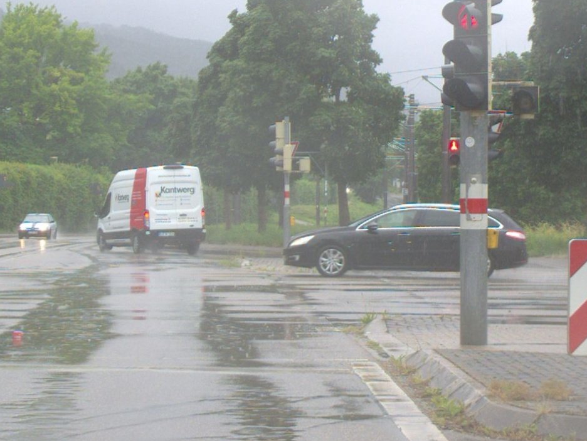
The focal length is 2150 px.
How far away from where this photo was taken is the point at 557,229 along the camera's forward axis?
14067 mm

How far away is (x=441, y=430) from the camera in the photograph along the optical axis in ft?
45.9

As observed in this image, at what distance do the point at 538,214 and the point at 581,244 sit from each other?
13.5 inches

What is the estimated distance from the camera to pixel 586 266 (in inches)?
553

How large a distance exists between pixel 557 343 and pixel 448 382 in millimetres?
2636

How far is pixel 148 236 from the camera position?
6717 cm

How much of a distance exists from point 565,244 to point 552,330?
57cm

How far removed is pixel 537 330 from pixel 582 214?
0.81m

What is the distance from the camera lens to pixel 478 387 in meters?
14.2

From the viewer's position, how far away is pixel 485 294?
14.1 m

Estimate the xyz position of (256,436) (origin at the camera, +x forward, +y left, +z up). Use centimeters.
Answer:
(1383, 24, -138)

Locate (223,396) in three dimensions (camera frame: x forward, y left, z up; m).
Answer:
(15.96, 0.52, -1.29)

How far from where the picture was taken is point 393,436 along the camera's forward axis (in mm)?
14060

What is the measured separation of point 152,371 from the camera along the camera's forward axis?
1804 cm

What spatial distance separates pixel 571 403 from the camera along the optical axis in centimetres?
1418

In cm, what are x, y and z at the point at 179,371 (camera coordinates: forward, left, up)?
(1782, 94, -125)

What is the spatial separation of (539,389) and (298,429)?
181 centimetres

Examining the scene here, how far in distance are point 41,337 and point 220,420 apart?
8.57 m
